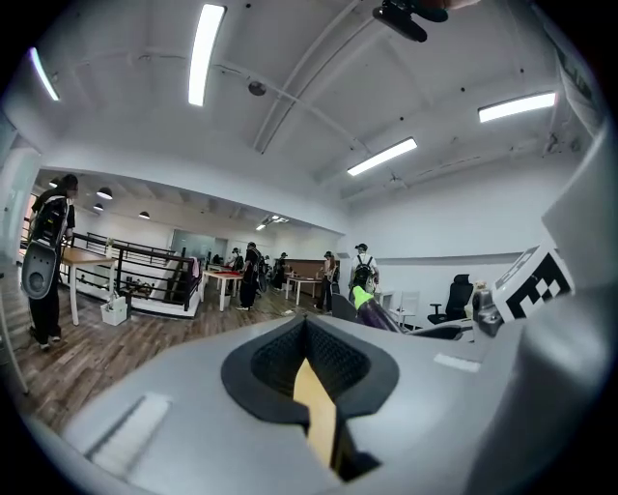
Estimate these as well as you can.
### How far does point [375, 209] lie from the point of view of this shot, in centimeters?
The depth is 382.6 cm.

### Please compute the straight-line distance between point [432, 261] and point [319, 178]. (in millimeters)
Somewhere around 3493 mm.

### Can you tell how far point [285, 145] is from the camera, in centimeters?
I'd say 290.1 cm.

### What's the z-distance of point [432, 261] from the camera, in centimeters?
256.4 cm or so.

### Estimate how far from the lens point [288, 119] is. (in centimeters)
Roughly 207.9 cm from the viewpoint.

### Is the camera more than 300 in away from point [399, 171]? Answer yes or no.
No

